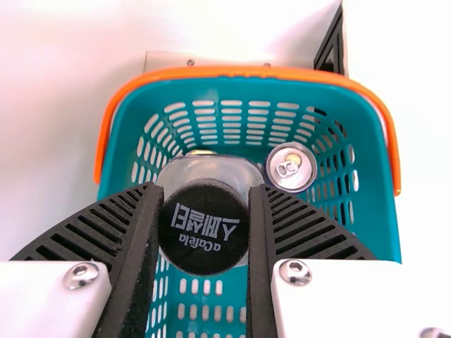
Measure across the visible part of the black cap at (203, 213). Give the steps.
Real span ≈ 3.9 cm
Endpoints: (203, 179), (203, 274)
Span in pixels = 274 - 179 = 95 px
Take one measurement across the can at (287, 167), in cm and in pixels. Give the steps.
Real span ≈ 5.4 cm
Endpoints: (266, 167), (316, 167)
Span in pixels = 316 - 266 = 50 px
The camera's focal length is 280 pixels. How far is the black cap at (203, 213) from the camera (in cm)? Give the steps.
Distance = focal length * real span / span in pixels = 280 * 3.9 / 95 = 11.5 cm
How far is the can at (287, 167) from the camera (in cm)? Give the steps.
Distance = focal length * real span / span in pixels = 280 * 5.4 / 50 = 30.2 cm
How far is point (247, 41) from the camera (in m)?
0.459
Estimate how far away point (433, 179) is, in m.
0.301
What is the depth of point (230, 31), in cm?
44.1
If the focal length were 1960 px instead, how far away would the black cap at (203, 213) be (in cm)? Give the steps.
Distance = focal length * real span / span in pixels = 1960 * 3.9 / 95 = 80.5 cm
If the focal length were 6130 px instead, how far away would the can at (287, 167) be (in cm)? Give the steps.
Distance = focal length * real span / span in pixels = 6130 * 5.4 / 50 = 662.0 cm
